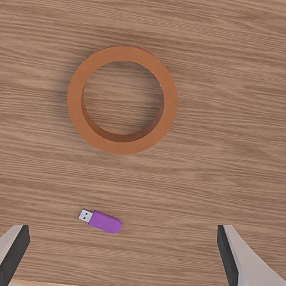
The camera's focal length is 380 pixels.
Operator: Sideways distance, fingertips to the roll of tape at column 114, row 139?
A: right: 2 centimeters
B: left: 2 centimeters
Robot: B
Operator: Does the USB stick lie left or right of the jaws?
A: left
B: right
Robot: A
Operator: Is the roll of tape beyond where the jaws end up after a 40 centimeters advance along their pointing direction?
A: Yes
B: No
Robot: B
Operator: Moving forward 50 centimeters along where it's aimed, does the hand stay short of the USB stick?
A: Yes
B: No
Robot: B
